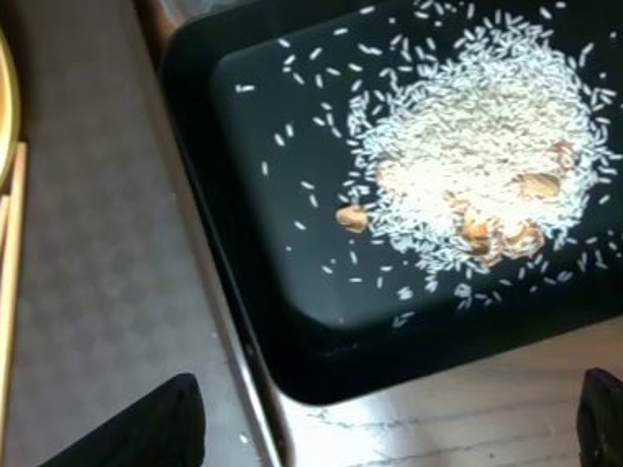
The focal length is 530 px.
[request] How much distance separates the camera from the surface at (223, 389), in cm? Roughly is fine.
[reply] Roughly 31 centimeters from the viewpoint.
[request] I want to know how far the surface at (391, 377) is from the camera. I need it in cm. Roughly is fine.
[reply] Roughly 27 centimeters.
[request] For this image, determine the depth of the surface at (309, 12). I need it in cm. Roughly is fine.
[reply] Depth: 26 centimeters.
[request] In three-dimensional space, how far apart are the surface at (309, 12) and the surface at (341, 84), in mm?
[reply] roughly 37 millimeters
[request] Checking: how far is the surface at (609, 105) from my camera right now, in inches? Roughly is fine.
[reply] It's about 10 inches away.
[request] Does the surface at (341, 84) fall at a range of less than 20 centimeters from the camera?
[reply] nope
